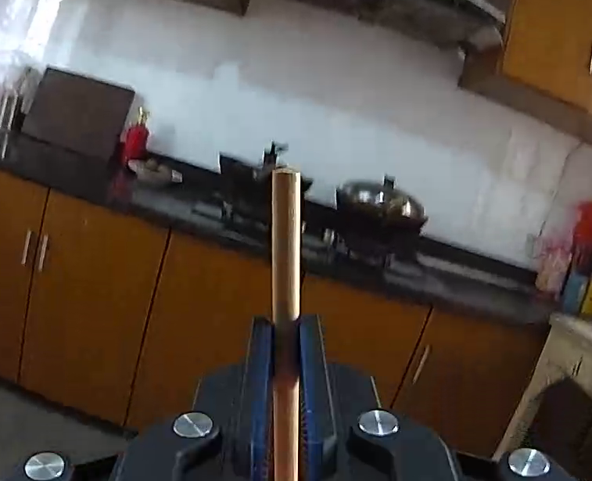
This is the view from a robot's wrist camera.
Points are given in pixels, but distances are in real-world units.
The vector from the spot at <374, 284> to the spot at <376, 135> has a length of seventy-three centimetres.
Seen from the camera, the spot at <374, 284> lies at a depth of one hundred thirty-one centimetres.
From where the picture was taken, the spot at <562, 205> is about one hundred eighty-eight centimetres away.
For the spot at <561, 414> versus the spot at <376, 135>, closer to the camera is the spot at <561, 414>.
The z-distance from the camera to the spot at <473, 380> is one hundred thirty-eight centimetres.
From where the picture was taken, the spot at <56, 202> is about one hundred twenty-five centimetres away.
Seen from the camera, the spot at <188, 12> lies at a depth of one hundred seventy-two centimetres.
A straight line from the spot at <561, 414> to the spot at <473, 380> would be thirty-eight centimetres long.
